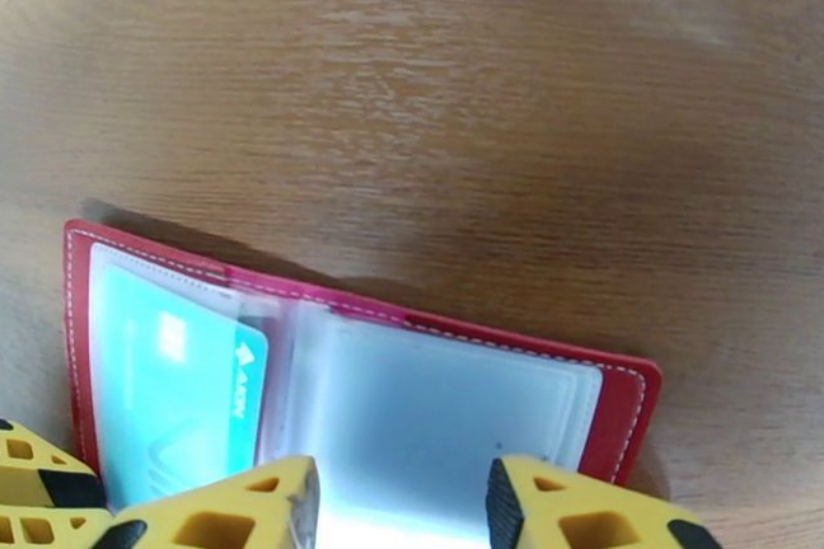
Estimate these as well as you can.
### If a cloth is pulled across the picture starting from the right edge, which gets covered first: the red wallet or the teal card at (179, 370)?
the red wallet

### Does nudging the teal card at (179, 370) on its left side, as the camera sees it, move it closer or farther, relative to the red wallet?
closer

